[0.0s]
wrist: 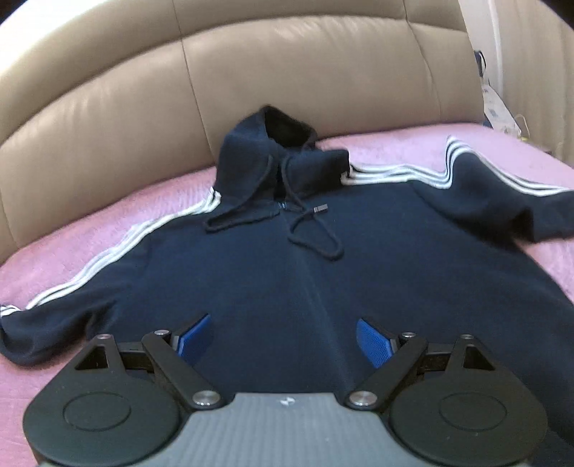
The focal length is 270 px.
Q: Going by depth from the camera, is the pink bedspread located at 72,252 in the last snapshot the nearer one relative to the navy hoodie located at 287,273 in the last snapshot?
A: no
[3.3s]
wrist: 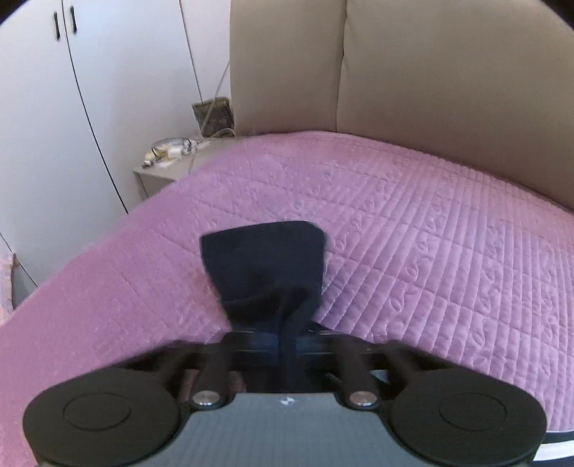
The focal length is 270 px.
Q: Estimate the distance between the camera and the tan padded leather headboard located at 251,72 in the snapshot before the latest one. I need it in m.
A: 0.505m
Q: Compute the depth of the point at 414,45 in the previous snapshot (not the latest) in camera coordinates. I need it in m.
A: 0.530m
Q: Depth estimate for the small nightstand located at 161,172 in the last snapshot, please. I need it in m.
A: 0.761m
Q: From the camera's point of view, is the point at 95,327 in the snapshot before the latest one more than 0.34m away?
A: no
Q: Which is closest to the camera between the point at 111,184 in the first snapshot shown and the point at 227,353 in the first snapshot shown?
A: the point at 227,353 in the first snapshot shown
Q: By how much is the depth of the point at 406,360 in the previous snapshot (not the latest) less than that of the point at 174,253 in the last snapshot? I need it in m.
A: 0.169m
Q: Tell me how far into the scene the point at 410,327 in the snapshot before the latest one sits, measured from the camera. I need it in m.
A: 0.180m
